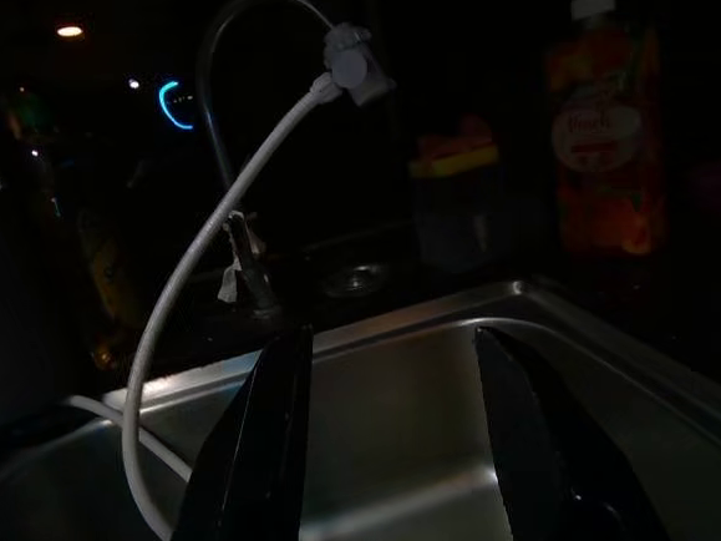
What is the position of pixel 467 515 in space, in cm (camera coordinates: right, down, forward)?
(10.0, 23.0, 47.4)

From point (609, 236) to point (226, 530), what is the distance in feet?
1.502

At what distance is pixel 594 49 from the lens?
409 mm

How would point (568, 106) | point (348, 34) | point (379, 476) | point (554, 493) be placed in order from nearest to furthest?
point (554, 493) → point (348, 34) → point (568, 106) → point (379, 476)

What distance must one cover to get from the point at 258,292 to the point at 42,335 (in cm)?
19.0

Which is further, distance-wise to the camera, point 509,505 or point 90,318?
point 90,318

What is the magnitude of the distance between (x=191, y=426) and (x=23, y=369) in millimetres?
147

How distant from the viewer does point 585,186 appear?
1.463 ft

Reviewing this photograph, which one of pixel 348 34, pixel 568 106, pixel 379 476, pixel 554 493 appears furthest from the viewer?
pixel 379 476

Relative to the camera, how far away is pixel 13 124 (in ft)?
1.397

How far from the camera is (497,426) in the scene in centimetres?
9.6

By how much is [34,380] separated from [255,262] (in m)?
0.211

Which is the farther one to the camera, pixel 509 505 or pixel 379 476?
pixel 379 476

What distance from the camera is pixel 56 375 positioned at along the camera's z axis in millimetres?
435

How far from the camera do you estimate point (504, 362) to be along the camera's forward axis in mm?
94

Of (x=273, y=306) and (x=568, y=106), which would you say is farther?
(x=273, y=306)

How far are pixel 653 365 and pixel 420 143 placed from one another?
0.984 feet

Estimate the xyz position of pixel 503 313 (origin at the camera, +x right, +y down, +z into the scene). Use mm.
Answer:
(133, 40, 475)

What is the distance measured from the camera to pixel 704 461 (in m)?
0.288

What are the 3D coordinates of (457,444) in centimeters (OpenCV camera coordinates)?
(9.5, 17.2, 50.1)

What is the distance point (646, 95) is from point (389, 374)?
324mm

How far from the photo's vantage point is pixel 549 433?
0.074 m

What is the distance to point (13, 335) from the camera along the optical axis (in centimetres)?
40.7
